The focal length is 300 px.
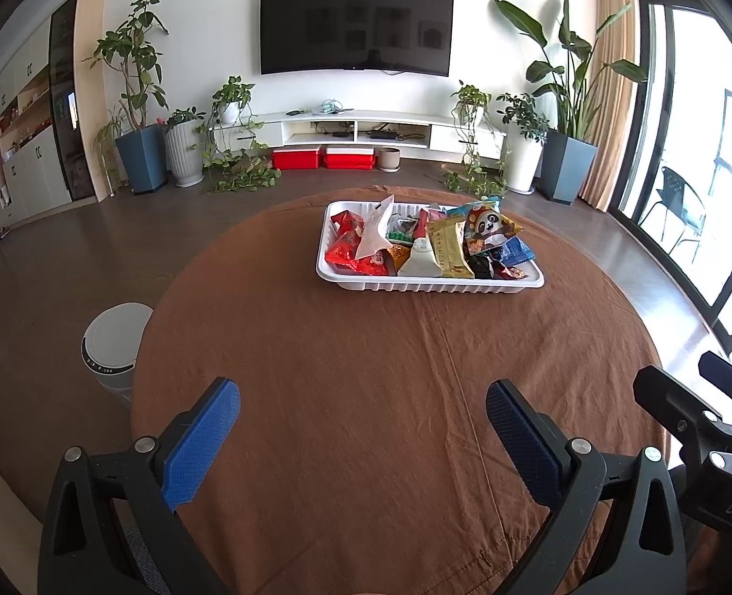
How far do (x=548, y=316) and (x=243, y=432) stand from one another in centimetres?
34.7

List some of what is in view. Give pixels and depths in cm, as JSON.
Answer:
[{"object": "panda-print bag", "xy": [488, 224], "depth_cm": 33.7}, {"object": "blue packet", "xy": [515, 250], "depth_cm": 35.4}, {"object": "brown cloth", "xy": [372, 373], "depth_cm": 25.5}, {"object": "low white cabinet", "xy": [362, 130], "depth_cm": 186.6}, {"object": "white ribbed tray", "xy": [420, 287], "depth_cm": 32.6}, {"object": "white round bin", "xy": [112, 341], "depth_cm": 44.1}]

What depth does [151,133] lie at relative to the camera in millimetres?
1515

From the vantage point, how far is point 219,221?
1.457 metres

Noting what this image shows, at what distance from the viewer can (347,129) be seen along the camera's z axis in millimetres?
1881

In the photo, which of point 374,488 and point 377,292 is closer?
point 374,488

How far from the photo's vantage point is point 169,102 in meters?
1.532

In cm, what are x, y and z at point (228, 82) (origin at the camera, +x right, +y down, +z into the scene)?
(-94.2, -147.9, 151.0)

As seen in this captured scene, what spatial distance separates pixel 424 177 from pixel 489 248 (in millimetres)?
1783

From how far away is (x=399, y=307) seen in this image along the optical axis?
31.7 cm

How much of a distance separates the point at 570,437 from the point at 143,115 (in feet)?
8.840

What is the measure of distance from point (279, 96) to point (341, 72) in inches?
18.49

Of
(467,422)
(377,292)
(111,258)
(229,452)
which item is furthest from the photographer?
(111,258)

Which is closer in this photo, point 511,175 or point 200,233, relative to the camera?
point 200,233

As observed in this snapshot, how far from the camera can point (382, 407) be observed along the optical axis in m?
0.231

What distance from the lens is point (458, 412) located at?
22.8 cm

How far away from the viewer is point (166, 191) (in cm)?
183.4

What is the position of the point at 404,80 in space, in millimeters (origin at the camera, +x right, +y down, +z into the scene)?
(277, -1509, 1687)
